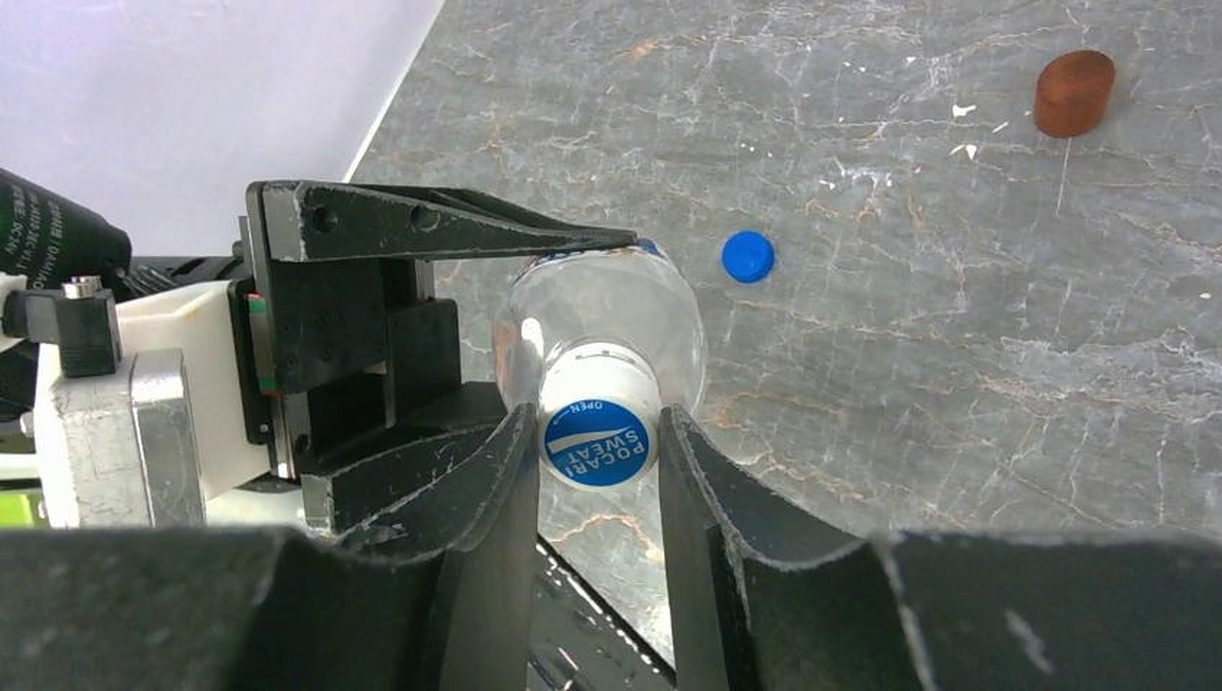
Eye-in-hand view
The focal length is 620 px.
Query: Scanned at equal distance, which of the blue cap near column 748, row 255 or the bottle near column 600, row 351 would fill more pixels of a time-of-flight sensor's image?
Result: the bottle
Query: If the blue cap near column 748, row 255 and the bottle near column 600, row 351 were each laid flat in a case, which would need the longer case, the bottle near column 600, row 351 or the blue cap near column 748, row 255?
Result: the bottle
